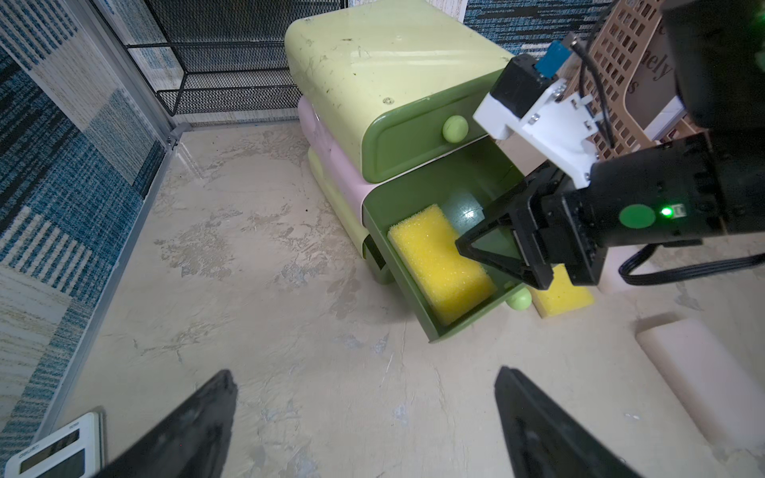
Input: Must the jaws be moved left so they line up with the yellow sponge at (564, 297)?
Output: Nope
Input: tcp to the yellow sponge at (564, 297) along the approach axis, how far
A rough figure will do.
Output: Estimated 21 cm.
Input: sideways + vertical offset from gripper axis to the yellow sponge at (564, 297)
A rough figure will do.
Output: It's 25 cm right and 14 cm down.
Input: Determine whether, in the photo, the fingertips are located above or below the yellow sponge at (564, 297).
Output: The fingertips appear below the yellow sponge at (564, 297) in the photo.
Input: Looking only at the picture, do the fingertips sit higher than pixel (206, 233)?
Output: Nope.
